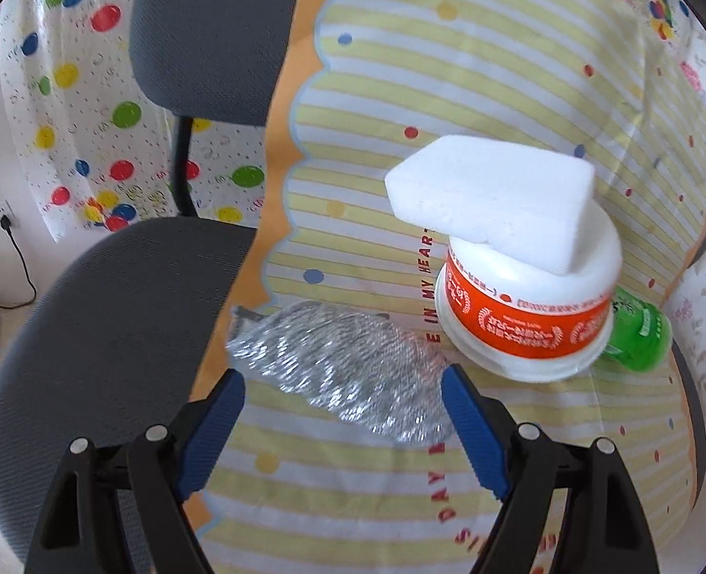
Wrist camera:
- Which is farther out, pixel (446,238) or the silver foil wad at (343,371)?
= pixel (446,238)
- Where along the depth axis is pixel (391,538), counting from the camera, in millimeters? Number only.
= 111
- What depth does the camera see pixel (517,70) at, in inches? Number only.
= 5.5
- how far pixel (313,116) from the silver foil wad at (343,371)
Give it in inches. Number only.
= 6.3
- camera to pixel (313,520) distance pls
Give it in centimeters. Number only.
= 11.4
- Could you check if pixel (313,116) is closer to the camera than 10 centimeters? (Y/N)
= N
